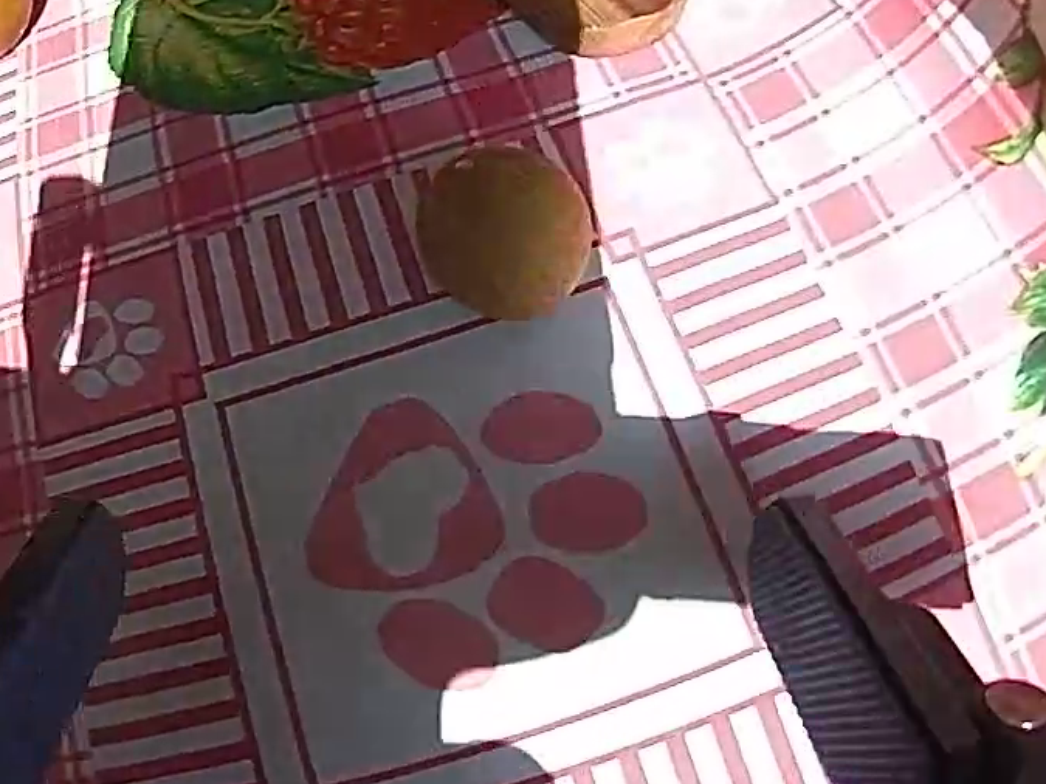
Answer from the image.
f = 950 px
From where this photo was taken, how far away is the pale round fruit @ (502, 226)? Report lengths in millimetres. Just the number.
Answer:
132
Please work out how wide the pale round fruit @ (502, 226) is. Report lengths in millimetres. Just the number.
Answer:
25
